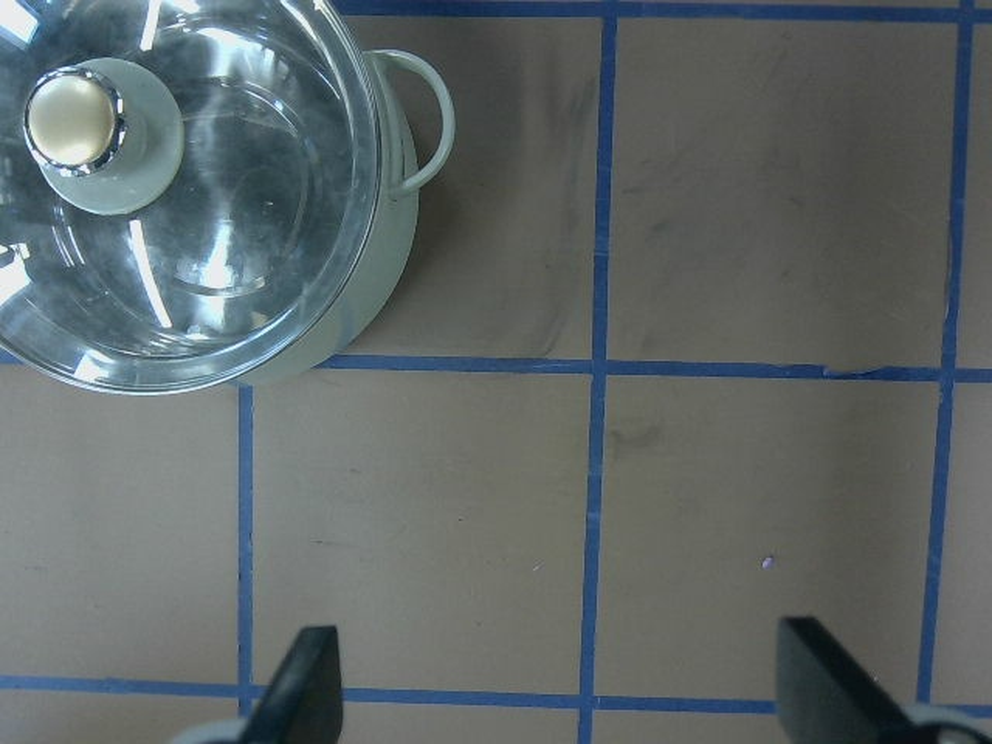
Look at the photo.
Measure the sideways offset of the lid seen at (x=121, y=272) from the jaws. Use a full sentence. Laterally, the lid seen at (x=121, y=272) lies away from the gripper tips by 216 mm to the left.
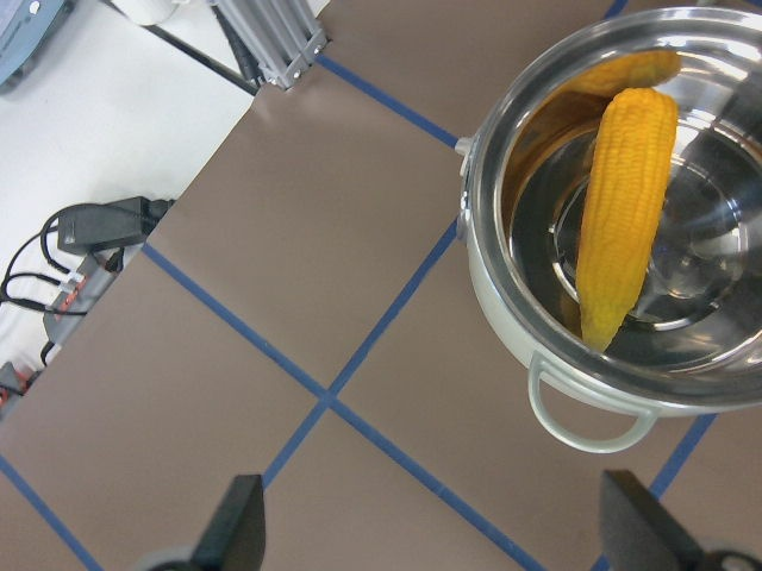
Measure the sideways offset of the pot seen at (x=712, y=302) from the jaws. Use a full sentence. Laterally, the pot seen at (x=712, y=302) lies away from the gripper tips by 212 mm to the right.
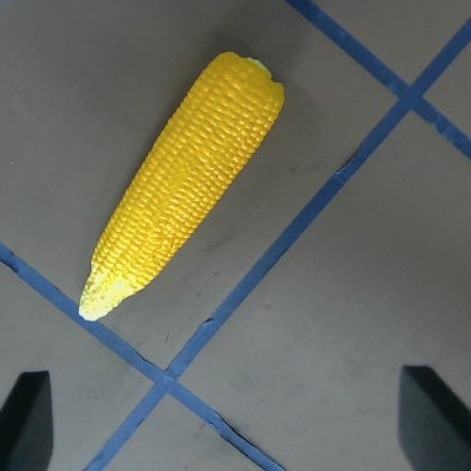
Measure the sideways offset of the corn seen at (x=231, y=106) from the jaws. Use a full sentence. Laterally, the corn seen at (x=231, y=106) lies away from the gripper tips by 18 mm to the right.
